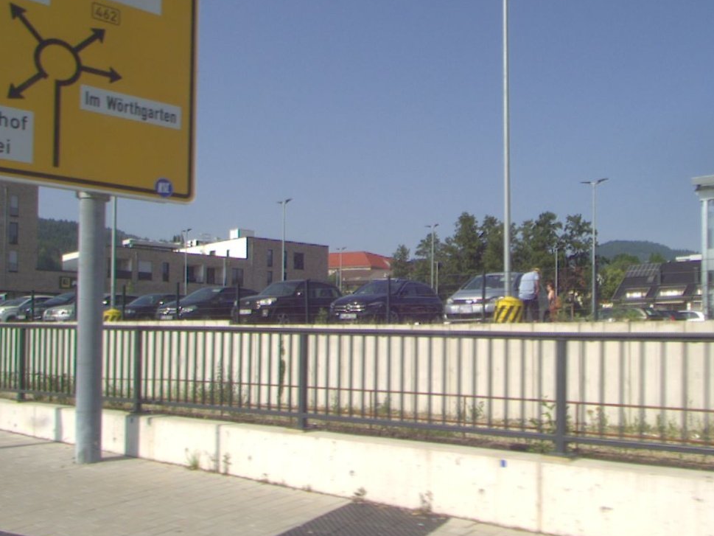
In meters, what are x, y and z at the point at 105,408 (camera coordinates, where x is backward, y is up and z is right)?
(-7.82, -1.45, -2.67)

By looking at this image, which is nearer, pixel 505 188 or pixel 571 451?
pixel 571 451

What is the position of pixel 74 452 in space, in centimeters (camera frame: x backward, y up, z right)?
(-764, -186, -294)

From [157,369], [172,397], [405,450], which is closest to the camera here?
[405,450]

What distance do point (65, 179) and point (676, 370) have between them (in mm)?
10480

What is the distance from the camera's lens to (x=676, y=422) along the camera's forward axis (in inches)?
494

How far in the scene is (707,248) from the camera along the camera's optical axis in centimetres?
1302

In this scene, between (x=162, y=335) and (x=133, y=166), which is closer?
(x=133, y=166)

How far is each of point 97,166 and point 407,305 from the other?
33.6ft

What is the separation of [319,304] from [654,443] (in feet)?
30.9

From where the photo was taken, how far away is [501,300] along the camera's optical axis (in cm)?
1563

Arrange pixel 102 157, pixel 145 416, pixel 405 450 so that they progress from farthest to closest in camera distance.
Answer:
pixel 145 416 > pixel 405 450 > pixel 102 157

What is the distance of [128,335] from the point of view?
898 inches

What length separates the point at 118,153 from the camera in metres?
7.50

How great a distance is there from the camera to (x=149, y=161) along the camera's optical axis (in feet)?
25.2

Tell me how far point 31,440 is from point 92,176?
10.4ft

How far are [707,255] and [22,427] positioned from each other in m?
11.5

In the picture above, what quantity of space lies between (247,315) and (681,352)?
37.5ft

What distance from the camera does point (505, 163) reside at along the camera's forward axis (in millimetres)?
16060

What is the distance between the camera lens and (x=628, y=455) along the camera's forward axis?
10127mm

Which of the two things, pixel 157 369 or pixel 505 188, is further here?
pixel 157 369

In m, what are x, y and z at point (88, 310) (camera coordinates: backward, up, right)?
(-26.59, -1.50, -9.59)

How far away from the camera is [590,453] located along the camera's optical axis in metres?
10.3
